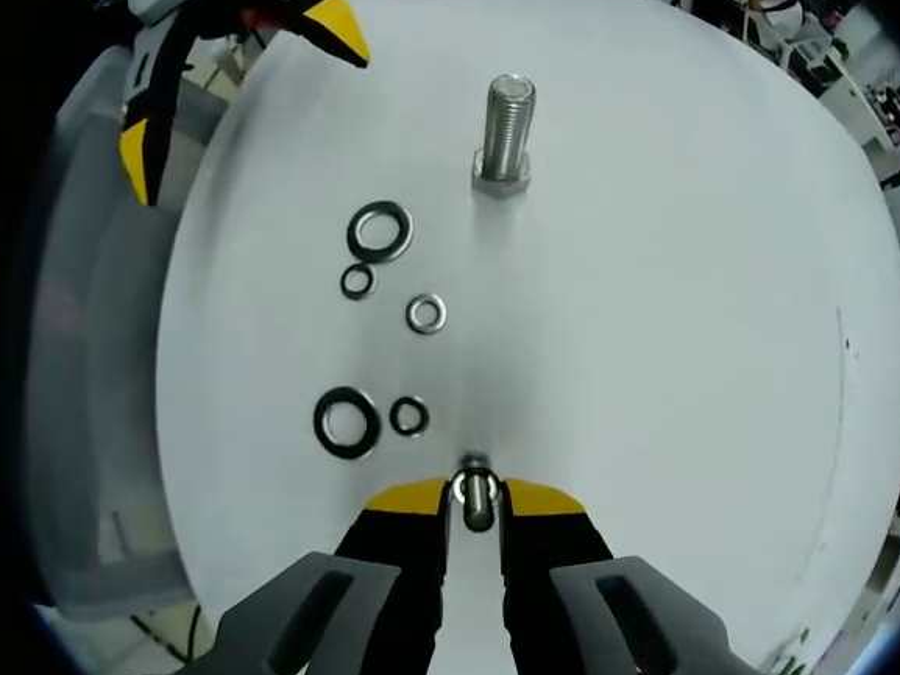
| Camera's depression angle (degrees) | 83 |
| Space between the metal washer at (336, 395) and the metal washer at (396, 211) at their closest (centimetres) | 6.2 |
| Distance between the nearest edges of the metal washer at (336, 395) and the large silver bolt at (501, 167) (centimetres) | 11.6 |
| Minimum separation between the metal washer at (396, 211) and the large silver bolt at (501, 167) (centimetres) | 3.6 |
